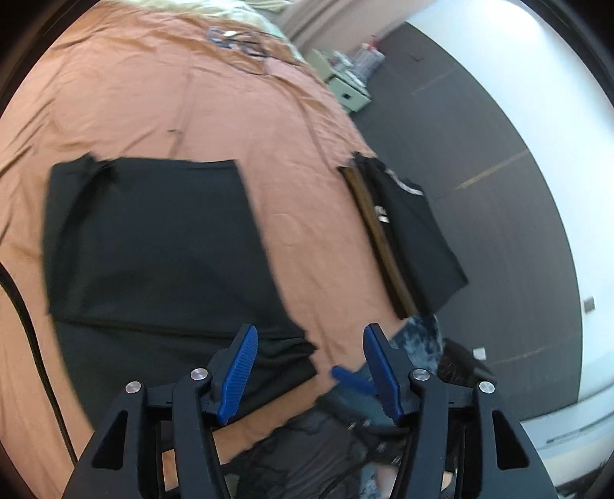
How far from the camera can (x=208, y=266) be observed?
22.6 cm

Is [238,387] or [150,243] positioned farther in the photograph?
[150,243]

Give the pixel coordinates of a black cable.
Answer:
(27, 326)

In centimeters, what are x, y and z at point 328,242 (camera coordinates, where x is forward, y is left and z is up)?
(38.5, -3.2, 3.9)

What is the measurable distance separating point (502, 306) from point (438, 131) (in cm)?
115.5

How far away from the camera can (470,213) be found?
3.756 feet

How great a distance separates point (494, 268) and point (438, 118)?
997 mm

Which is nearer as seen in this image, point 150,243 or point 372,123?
point 150,243

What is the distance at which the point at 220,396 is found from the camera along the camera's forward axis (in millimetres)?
68

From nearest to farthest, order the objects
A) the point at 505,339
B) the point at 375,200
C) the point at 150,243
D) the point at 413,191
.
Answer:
1. the point at 150,243
2. the point at 375,200
3. the point at 413,191
4. the point at 505,339

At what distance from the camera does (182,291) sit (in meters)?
0.201

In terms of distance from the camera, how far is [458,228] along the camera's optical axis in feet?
3.987

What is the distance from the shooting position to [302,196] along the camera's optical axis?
0.385 m

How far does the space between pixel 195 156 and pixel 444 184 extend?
1414 millimetres

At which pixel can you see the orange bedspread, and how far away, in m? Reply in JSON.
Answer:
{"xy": [269, 115], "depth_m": 0.423}

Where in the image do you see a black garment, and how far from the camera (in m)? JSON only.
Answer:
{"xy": [154, 246], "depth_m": 0.194}

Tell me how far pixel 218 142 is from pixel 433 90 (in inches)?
61.28

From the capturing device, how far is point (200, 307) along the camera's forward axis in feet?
0.677

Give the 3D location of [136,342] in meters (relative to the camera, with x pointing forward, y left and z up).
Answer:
(0.155, 0.148, -0.067)

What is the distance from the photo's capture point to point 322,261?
36.0 centimetres
